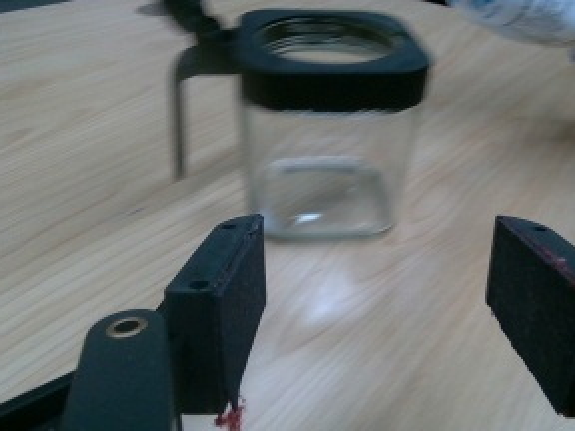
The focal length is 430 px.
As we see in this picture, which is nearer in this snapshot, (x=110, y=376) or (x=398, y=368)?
(x=110, y=376)

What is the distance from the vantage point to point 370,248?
7.76 inches

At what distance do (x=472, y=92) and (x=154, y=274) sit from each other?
0.270m

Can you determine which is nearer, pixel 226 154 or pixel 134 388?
pixel 134 388

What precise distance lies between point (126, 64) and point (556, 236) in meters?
0.354

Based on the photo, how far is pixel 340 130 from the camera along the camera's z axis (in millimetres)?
163

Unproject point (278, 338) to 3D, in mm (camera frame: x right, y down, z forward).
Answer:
(-3, 46, 162)

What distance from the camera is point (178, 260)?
195mm

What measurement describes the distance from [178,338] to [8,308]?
13.9 cm

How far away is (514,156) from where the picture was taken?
10.06 inches

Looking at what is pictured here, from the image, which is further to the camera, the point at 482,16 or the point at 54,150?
the point at 54,150

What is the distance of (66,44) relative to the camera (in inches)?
15.46

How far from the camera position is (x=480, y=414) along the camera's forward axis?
137 millimetres

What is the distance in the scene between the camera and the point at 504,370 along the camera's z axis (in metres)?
0.148

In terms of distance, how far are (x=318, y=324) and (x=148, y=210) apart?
106mm

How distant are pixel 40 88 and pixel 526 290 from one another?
344mm

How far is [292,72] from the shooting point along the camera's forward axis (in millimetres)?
147

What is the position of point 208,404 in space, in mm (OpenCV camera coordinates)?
(-13, 32, 74)

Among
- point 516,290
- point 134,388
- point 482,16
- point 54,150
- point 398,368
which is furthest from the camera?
point 54,150

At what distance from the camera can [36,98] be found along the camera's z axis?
31.4 centimetres

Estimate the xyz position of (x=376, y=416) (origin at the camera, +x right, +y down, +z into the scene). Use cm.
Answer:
(2.9, 6.6, 13.8)

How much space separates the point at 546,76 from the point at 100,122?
35.1cm

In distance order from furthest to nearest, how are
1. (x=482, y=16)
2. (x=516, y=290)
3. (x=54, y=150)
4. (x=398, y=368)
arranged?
(x=54, y=150), (x=482, y=16), (x=398, y=368), (x=516, y=290)
